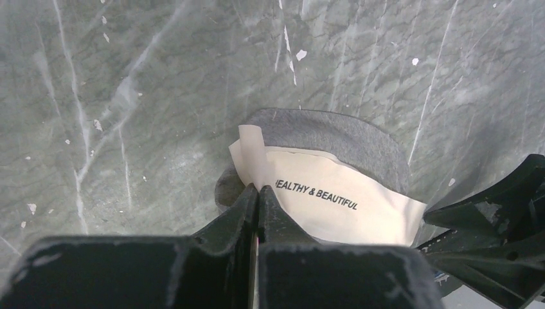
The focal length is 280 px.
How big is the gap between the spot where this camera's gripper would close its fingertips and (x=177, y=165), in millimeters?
80

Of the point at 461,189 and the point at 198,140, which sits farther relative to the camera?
the point at 461,189

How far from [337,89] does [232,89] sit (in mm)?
86

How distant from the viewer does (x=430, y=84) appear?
25.9cm

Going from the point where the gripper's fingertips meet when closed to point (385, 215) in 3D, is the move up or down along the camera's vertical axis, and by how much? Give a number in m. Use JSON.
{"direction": "down", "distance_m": 0.044}

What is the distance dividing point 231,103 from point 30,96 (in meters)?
0.116

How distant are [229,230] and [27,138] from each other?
0.155 meters

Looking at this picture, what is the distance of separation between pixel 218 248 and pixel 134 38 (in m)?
0.149

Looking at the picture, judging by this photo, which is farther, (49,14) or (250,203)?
(49,14)

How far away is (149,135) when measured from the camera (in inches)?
7.28

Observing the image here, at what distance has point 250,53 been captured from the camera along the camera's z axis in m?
0.191

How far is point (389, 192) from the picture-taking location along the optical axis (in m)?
0.280

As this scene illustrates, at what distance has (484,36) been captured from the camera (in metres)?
0.263

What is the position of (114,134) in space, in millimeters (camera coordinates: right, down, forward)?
(-101, -14, 177)

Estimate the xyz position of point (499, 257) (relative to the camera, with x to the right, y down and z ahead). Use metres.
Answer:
(0.186, 0.082, 0.224)

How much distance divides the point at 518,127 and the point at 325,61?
286 mm

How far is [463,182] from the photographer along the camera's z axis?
1.078 ft

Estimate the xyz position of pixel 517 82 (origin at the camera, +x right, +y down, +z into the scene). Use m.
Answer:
(0.271, -0.082, 0.303)

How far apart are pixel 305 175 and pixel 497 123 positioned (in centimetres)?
24.7

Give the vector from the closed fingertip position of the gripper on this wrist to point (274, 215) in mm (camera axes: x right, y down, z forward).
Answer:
(7, 3, -51)

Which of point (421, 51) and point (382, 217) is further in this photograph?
point (382, 217)

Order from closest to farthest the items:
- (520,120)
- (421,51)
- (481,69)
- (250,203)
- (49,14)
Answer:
1. (250,203)
2. (49,14)
3. (421,51)
4. (481,69)
5. (520,120)

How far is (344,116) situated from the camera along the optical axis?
0.235m

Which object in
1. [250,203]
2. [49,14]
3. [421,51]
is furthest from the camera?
[421,51]

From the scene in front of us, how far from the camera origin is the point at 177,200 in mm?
208

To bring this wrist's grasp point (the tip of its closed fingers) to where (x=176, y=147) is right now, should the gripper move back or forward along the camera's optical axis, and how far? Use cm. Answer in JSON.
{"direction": "forward", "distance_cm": 4.5}

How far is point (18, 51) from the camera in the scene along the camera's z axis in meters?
0.147
